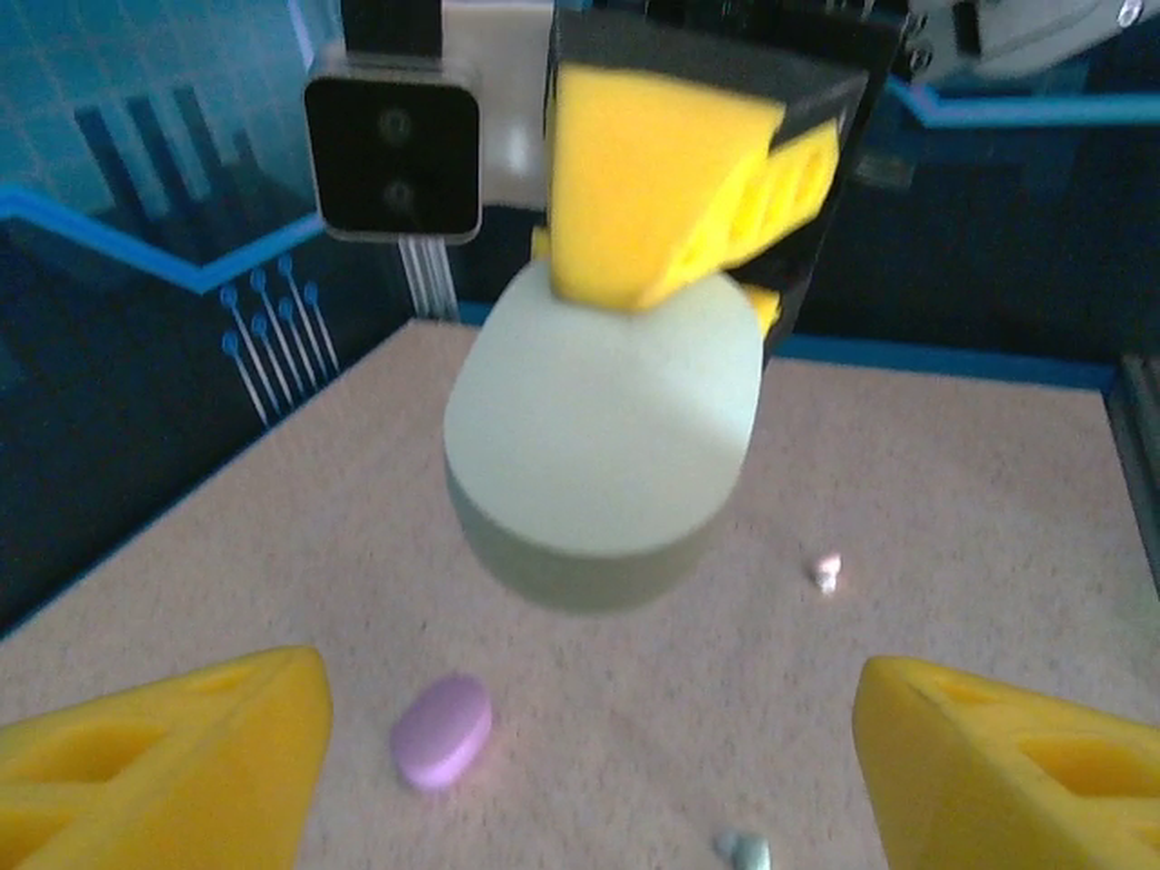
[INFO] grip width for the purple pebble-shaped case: 0.060m
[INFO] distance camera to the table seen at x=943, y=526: 0.477m
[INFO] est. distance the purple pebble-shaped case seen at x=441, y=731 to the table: 0.351m
